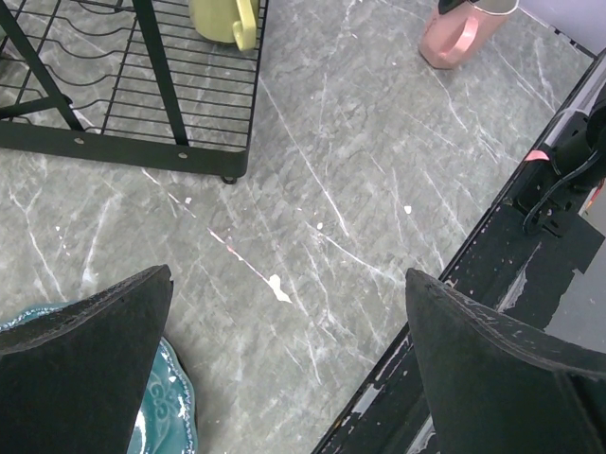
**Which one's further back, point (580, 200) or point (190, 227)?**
point (580, 200)

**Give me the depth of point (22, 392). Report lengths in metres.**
0.071 metres

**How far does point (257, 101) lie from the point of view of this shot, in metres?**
0.494 metres

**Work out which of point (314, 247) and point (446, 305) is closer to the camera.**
point (446, 305)

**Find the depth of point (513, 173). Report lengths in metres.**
0.516 metres

